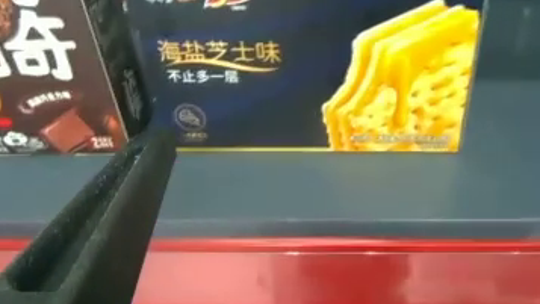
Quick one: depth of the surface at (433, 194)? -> 231 millimetres, roughly.
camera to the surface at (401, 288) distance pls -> 216 millimetres, roughly.
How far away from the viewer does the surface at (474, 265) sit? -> About 209 millimetres from the camera.
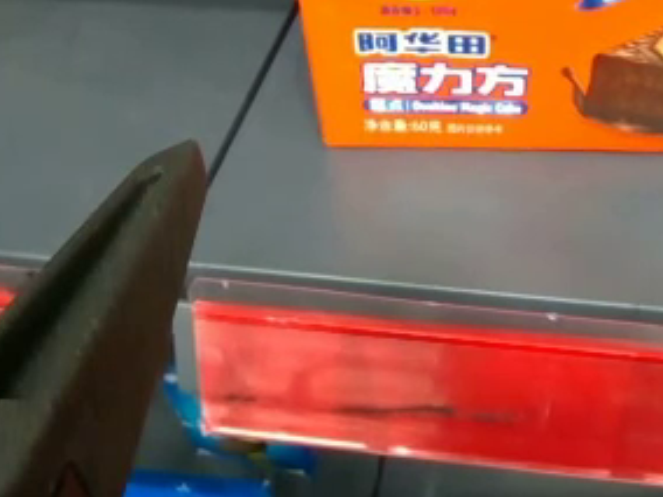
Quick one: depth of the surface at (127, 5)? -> 356 millimetres, roughly.
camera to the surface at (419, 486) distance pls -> 664 millimetres, roughly.
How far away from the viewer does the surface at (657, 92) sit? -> About 239 millimetres from the camera.
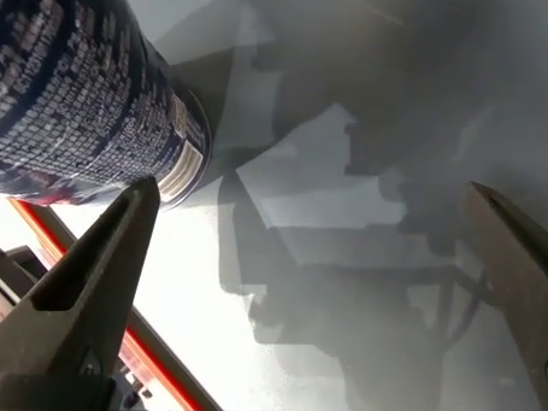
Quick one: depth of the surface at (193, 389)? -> 198 millimetres, roughly.
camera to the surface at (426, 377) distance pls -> 203 millimetres, roughly.
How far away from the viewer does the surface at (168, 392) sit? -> About 191 millimetres from the camera.
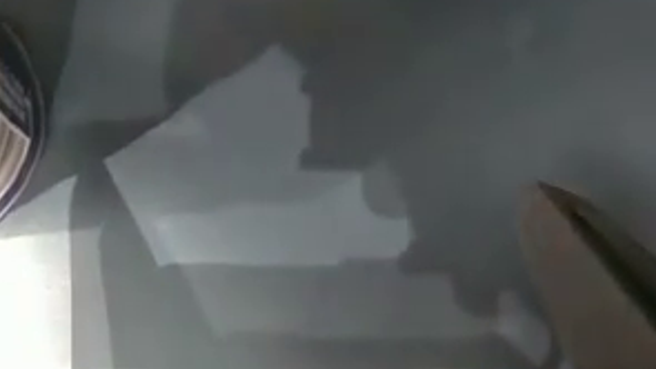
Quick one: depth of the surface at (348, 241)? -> 214 millimetres, roughly.
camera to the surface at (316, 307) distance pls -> 210 millimetres, roughly.
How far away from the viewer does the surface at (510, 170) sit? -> About 217 millimetres from the camera.
